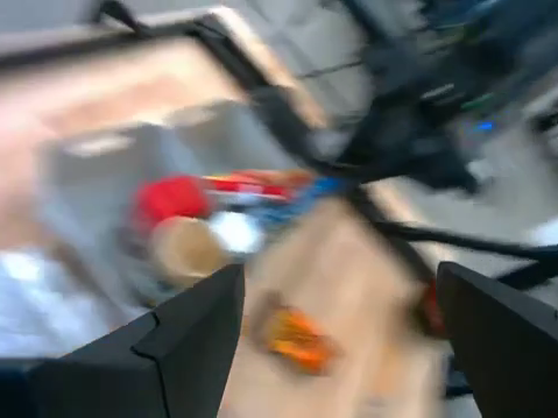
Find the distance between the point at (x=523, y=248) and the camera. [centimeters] Roughly 61.4 cm.
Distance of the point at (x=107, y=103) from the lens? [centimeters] Roughly 49.8 cm.
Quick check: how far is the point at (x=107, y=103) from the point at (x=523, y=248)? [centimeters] Roughly 68.0 cm.
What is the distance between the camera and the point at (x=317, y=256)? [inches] Roughly 23.3 in.
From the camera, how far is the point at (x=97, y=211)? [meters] Roughly 0.415 m.
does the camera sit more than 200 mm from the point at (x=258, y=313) Yep.
